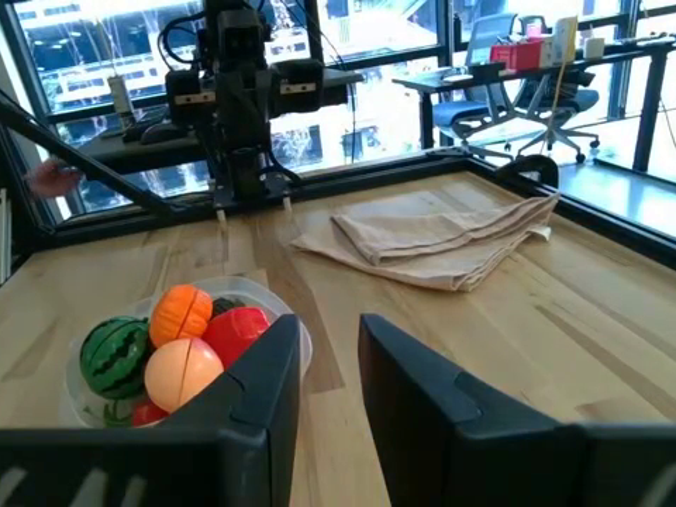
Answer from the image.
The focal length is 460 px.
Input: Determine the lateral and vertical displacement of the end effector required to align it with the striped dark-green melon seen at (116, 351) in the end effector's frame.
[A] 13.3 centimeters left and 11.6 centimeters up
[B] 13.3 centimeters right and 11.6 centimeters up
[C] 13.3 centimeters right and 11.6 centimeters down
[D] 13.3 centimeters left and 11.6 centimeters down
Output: [D]
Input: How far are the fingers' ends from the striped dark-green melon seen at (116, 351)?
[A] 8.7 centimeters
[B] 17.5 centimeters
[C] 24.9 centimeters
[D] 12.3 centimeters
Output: [C]
